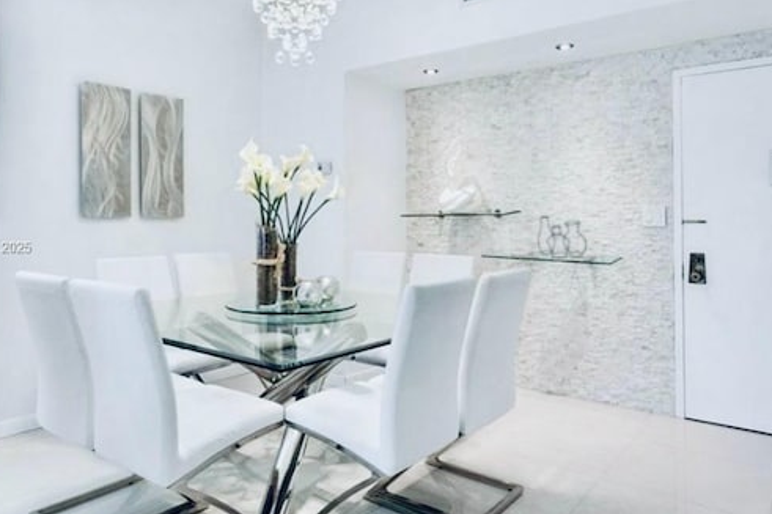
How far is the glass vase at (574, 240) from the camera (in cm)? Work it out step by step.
Opposite edges: (575, 219), (579, 256)
Actual span: about 24.3 cm
Span in pixels = sqrt((579 - 575)^2 + (256 - 219)^2) = 37 px
Focal length: about 610 px
Distance from the camera = focal length * actual span / span in pixels = 610 * 24.3 / 37 = 400.6 cm
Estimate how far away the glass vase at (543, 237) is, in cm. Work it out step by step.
Opposite edges: (543, 214), (544, 255)
Actual span: about 27.0 cm
Span in pixels = sqrt((544 - 543)^2 + (255 - 214)^2) = 41 px
Distance from the camera = focal length * actual span / span in pixels = 610 * 27.0 / 41 = 401.7 cm
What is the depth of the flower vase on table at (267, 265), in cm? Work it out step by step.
Opposite edges: (267, 226), (266, 305)
Actual span: about 37.8 cm
Span in pixels = sqrt((267 - 266)^2 + (305 - 226)^2) = 79 px
Distance from the camera = focal length * actual span / span in pixels = 610 * 37.8 / 79 = 291.9 cm
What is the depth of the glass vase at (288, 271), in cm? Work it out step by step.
Opposite edges: (288, 243), (288, 301)
Actual span: about 28.4 cm
Span in pixels = 301 - 243 = 58 px
Distance from the camera = focal length * actual span / span in pixels = 610 * 28.4 / 58 = 298.7 cm
